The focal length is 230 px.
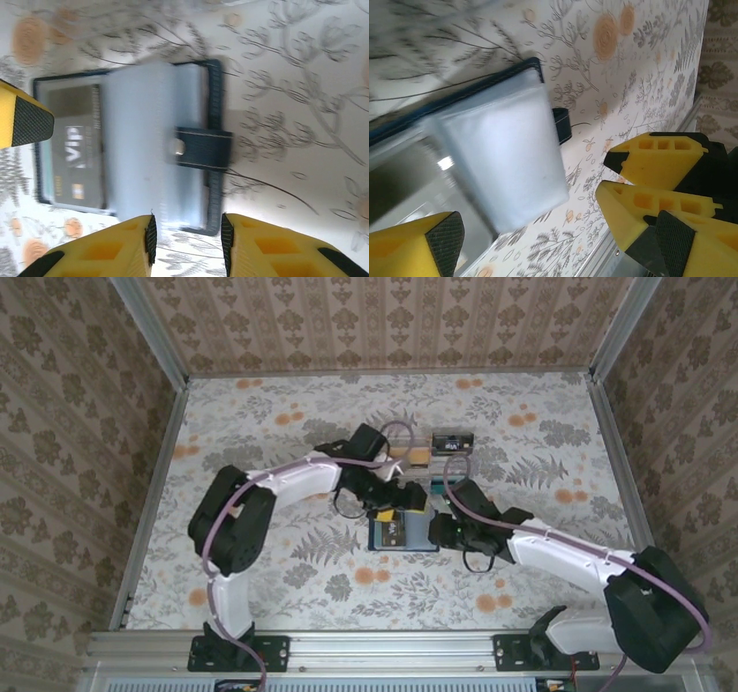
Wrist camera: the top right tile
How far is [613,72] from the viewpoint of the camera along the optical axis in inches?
8.88

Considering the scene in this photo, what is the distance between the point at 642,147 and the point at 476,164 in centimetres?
11.7

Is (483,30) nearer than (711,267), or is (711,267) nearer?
(711,267)

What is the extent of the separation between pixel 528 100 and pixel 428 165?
60 mm

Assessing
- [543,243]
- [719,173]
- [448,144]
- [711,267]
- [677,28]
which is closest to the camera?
[711,267]

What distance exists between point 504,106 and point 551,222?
137mm

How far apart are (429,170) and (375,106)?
3.4cm

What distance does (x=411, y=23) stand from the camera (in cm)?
9.5

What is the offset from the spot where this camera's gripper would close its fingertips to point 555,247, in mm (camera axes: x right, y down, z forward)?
(-2, 77, 137)

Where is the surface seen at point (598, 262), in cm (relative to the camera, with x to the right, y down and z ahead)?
(6.4, 18.4, 33.3)

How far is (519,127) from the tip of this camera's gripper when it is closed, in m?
0.06

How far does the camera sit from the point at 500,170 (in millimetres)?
131

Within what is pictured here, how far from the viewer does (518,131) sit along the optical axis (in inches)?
5.07

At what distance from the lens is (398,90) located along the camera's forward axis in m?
0.10

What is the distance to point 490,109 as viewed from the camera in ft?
0.38

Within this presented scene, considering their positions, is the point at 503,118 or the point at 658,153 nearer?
the point at 503,118

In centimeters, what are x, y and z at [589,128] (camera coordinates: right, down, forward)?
(3.3, -1.0, 21.9)

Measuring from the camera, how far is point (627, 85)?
25.4 centimetres

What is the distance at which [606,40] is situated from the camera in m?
0.20

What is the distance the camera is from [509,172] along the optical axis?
135 millimetres

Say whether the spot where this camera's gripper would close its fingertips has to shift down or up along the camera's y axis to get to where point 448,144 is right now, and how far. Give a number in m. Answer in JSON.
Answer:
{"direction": "up", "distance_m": 0.032}

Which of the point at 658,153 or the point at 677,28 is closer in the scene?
the point at 658,153

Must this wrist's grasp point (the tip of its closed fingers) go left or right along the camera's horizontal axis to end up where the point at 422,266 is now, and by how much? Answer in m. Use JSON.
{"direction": "left", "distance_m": 0.042}

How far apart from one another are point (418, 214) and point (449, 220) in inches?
1.38

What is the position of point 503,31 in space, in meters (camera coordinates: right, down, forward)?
(-0.029, -0.061, 0.127)

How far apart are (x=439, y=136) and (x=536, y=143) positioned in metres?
0.06

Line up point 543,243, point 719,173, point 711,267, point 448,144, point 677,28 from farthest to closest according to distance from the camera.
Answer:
point 677,28, point 543,243, point 719,173, point 448,144, point 711,267
